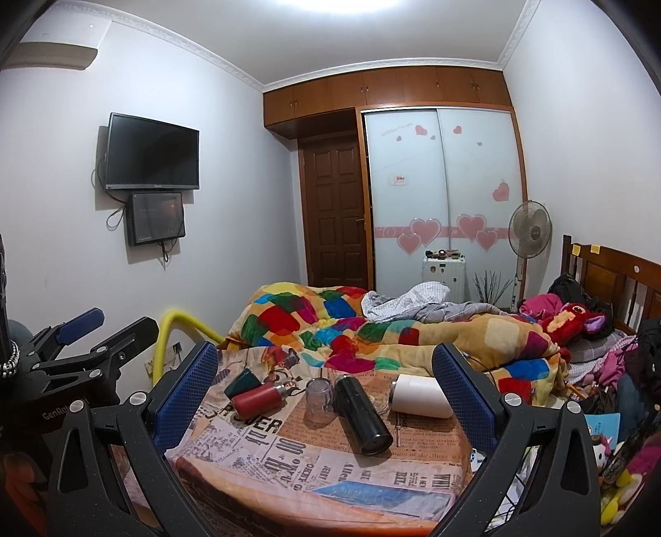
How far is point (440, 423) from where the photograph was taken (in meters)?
0.421

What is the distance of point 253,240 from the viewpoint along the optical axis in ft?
7.716

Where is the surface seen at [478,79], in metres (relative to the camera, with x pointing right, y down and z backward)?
(1.501, -1.870, -1.575)

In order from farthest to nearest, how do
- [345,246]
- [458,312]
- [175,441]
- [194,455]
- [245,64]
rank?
1. [345,246]
2. [245,64]
3. [458,312]
4. [194,455]
5. [175,441]

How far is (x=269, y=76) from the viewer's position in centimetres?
205.9

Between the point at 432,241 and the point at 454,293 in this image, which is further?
the point at 432,241

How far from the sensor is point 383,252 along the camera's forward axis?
2361mm

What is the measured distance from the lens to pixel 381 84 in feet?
6.325

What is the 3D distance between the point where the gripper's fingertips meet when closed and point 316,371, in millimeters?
727

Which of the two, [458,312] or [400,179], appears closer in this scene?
[458,312]

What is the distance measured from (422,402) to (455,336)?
448mm

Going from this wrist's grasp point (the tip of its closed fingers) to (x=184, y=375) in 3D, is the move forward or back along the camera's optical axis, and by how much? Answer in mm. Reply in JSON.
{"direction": "back", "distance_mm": 43}

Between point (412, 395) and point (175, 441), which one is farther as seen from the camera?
point (412, 395)

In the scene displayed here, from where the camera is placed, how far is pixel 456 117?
5.918ft

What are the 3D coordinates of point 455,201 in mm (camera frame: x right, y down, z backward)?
(1188, -640, -2013)

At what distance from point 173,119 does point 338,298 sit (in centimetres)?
163.6

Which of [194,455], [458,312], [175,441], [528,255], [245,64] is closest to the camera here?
[175,441]

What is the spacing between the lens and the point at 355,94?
80.28 inches

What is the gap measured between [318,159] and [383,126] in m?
1.095

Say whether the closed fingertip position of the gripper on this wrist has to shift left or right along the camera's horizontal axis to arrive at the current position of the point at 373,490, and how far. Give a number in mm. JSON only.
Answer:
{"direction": "right", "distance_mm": 83}

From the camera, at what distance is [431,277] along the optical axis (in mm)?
1914

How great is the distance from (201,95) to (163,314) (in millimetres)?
1686

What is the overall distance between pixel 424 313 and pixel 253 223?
73.22 inches

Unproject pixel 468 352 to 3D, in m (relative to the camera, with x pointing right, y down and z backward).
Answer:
(0.483, 0.263, -0.718)

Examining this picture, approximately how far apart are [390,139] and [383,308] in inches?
66.32

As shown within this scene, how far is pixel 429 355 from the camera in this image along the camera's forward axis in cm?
76.9

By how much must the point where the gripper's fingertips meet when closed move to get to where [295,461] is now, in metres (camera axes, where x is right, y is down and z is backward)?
(-0.052, 0.318, -0.253)
